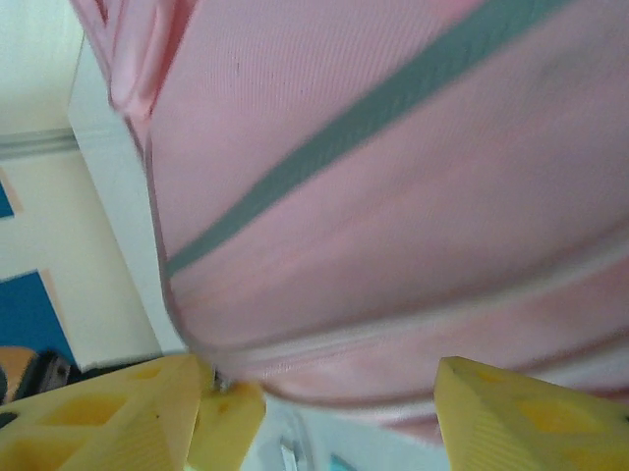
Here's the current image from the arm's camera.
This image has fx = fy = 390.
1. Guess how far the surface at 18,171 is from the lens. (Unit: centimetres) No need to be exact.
73
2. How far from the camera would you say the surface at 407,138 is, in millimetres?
131
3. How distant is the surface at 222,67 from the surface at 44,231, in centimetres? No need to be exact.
73
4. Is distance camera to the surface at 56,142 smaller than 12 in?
No.
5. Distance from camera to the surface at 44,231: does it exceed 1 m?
No.
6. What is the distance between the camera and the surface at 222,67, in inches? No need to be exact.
7
